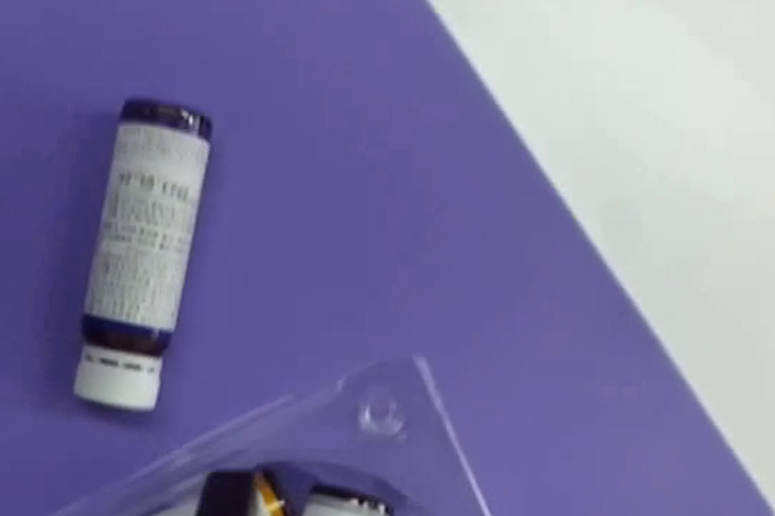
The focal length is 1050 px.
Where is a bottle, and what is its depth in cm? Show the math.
Position in the image: (161, 142)
Opposite edges: (115, 406), (169, 105)
Span in the image = sqrt((169 - 115)**2 + (406 - 105)**2) = 306 px
Real span ~ 7.8 cm
Depth = focal length * real span / span in the image = 1050 * 7.8 / 306 = 26.8 cm
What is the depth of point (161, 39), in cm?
28.7
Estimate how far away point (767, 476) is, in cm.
35.3
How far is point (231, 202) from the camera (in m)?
0.297
